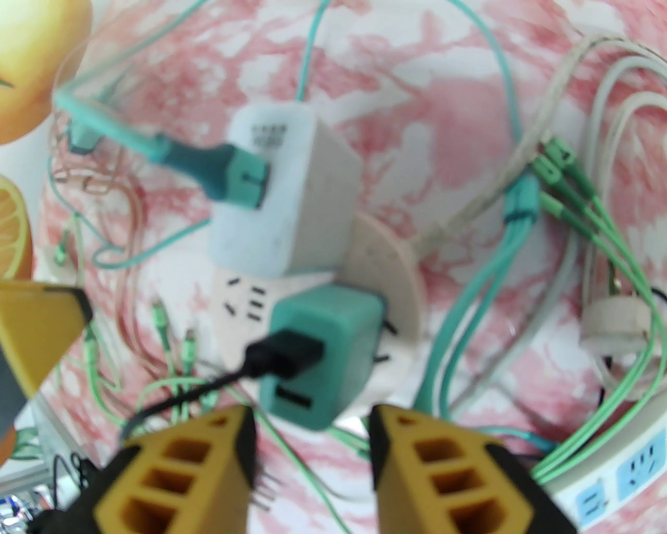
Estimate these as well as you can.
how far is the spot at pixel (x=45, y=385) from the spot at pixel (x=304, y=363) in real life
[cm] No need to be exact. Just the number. 49
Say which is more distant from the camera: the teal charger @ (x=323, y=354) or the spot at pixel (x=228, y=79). spot at pixel (x=228, y=79)
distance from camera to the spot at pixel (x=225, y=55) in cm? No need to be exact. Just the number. 20
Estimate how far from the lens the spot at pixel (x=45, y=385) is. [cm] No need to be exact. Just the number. 35
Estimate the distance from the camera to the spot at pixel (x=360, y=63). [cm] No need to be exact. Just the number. 16
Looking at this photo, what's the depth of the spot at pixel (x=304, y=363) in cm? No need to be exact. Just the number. 8
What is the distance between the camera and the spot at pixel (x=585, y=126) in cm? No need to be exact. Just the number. 12
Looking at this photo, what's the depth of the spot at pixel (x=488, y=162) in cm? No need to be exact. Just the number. 14
